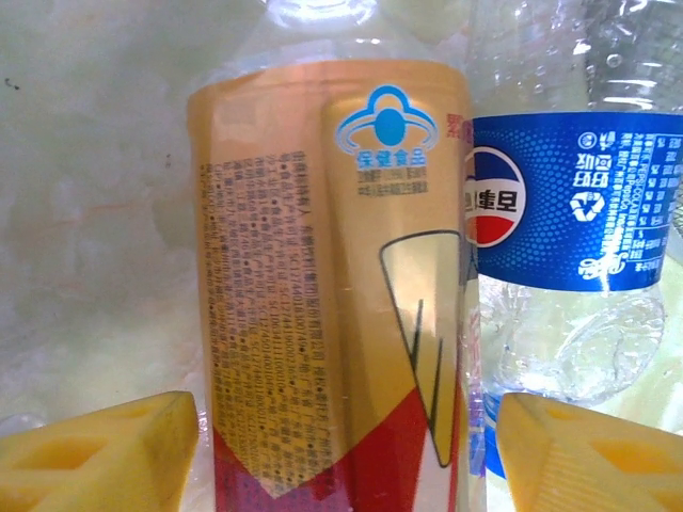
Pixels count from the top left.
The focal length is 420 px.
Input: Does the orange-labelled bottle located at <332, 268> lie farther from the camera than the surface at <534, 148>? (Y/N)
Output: N
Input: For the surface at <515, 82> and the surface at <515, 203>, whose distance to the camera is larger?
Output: surface at <515, 82>
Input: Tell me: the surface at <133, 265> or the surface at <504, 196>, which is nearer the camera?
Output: surface at <504, 196>
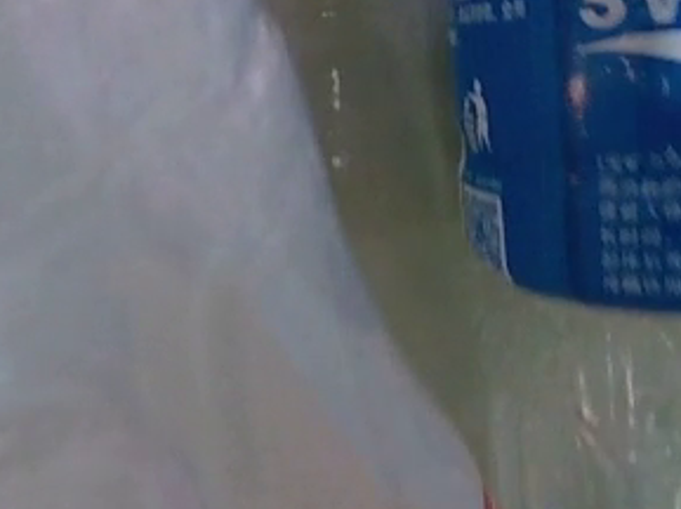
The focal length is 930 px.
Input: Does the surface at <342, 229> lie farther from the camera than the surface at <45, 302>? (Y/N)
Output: Y
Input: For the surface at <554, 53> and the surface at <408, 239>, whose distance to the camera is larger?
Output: surface at <408, 239>
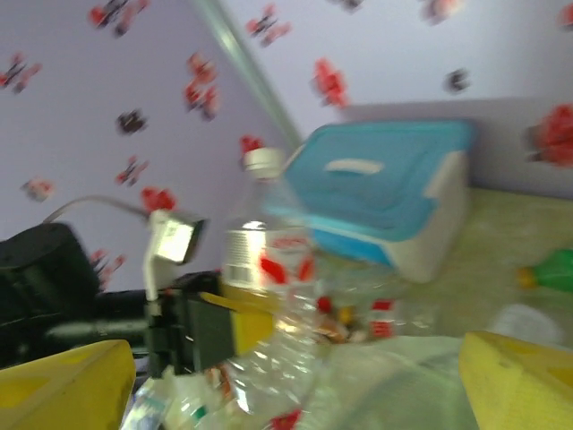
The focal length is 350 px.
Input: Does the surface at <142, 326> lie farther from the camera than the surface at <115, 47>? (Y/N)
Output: N
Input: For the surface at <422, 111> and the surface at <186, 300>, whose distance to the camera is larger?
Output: surface at <422, 111>
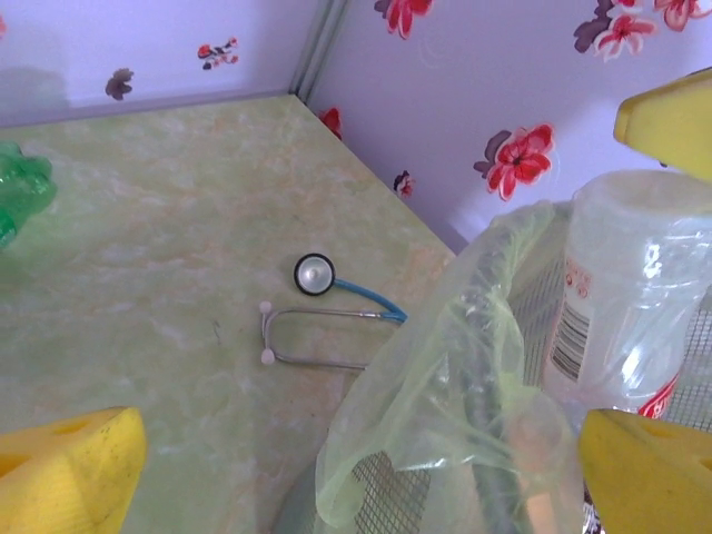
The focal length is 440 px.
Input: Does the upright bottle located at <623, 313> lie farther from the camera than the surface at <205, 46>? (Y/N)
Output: N
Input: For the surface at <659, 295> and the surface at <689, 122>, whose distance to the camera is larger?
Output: surface at <659, 295>
